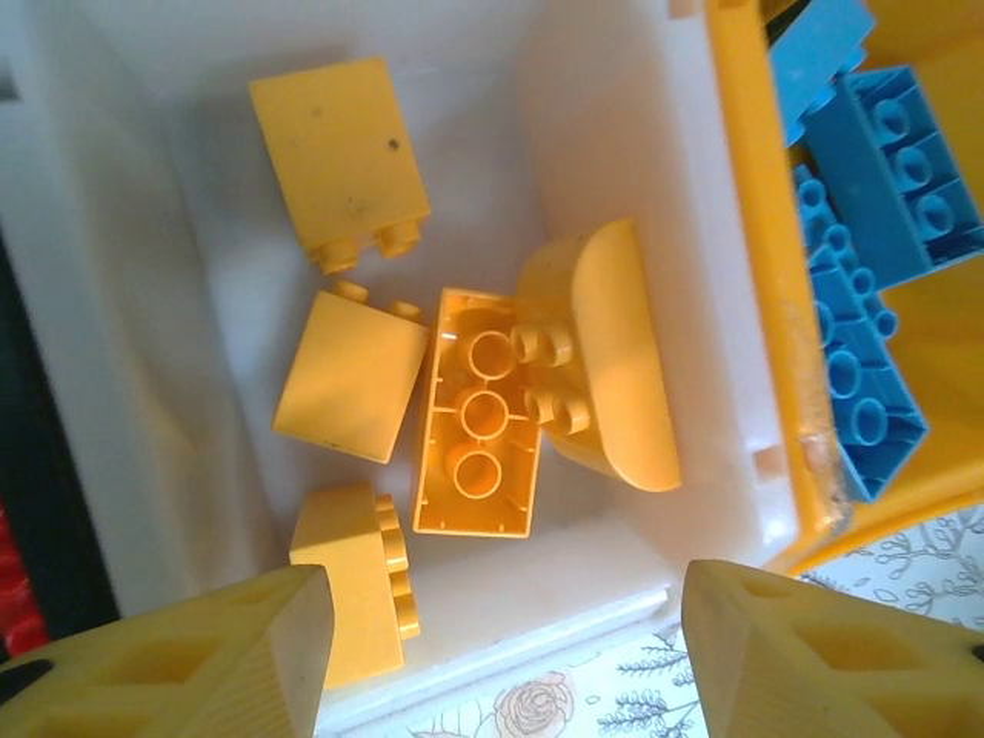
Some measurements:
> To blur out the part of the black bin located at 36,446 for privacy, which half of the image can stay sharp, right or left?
right
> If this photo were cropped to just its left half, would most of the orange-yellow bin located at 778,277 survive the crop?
no
